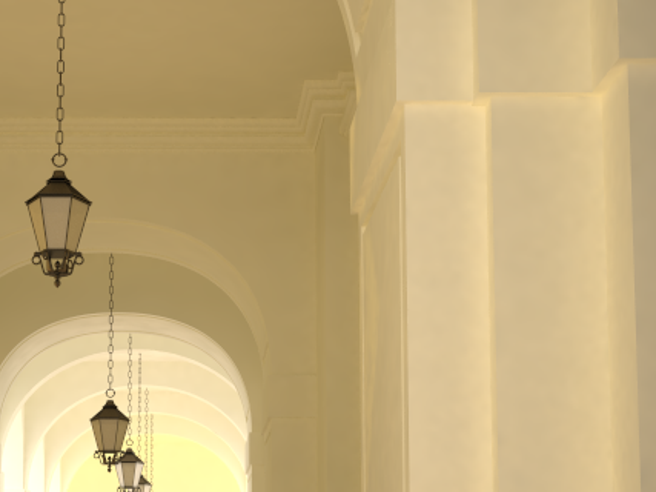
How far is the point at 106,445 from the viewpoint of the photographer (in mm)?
15905

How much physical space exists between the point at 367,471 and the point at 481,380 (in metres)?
1.20

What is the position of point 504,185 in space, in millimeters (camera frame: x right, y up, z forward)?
(635, 208, 5097)

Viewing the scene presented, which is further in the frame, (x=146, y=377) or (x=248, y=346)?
(x=146, y=377)

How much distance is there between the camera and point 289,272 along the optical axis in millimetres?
13820

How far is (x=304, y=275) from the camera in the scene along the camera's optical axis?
13.8 m

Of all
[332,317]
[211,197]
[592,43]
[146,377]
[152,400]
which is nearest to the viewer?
[592,43]

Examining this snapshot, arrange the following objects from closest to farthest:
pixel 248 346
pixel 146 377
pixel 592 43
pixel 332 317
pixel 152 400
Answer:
pixel 592 43, pixel 332 317, pixel 248 346, pixel 146 377, pixel 152 400

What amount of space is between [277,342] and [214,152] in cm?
206

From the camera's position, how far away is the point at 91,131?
546 inches

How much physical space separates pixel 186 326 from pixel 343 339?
602cm

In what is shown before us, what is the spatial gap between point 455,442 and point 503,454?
0.19 m

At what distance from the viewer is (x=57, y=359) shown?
23077 mm

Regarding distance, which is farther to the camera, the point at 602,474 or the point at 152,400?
the point at 152,400

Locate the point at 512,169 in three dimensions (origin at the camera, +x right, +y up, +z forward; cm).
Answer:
(66, 26, 511)

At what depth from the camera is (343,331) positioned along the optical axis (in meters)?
12.7

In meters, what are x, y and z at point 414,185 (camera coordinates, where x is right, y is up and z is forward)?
(0.31, 0.22, 5.17)

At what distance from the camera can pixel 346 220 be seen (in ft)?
42.5

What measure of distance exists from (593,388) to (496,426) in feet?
1.22

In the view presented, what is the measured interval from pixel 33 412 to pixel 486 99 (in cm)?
2264

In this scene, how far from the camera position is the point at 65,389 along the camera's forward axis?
26741mm

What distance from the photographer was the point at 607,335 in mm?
4988

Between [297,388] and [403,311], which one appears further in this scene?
[297,388]
